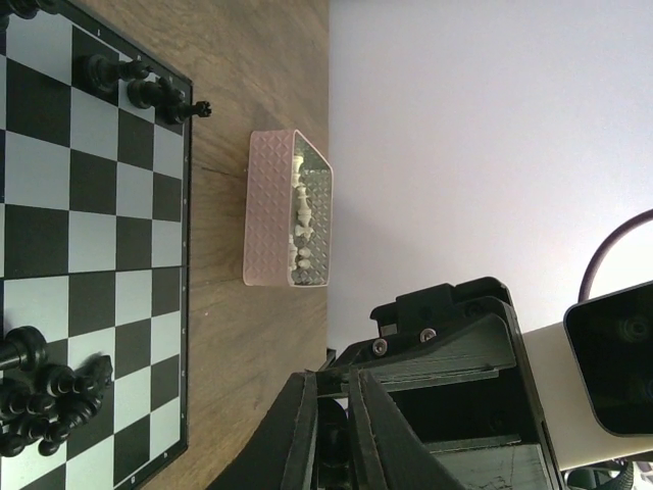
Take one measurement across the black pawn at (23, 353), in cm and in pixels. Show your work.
Physical span ~ 1.8 cm
Edge pixels: (23, 327), (23, 370)
Span in pixels = 370 - 327 = 43 px
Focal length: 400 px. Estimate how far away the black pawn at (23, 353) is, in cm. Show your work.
Distance from the camera = focal length * physical span / span in pixels = 400 * 1.8 / 43 = 16.7 cm
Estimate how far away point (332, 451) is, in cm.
9.1
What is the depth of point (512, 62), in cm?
71.4
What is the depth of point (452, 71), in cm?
74.0
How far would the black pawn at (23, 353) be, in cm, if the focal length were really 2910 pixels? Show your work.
Distance from the camera = focal length * physical span / span in pixels = 2910 * 1.8 / 43 = 121.8 cm
